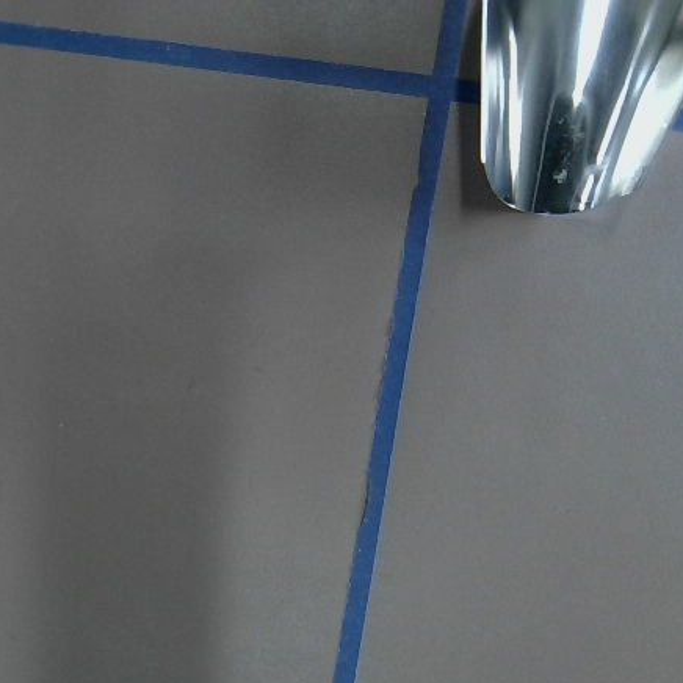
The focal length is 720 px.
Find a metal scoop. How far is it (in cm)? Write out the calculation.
Pixel: (581, 94)
Edge pixels: (480, 107), (680, 107)
Size in pixels = 680 - 480 = 200 px
Physical size ≈ 8.7 cm
Depth = focal length × physical size / size in pixels = 720 × 8.7 / 200 = 31.3 cm
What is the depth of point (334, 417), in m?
0.35
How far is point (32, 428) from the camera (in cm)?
36.0
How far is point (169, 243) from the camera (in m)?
0.35
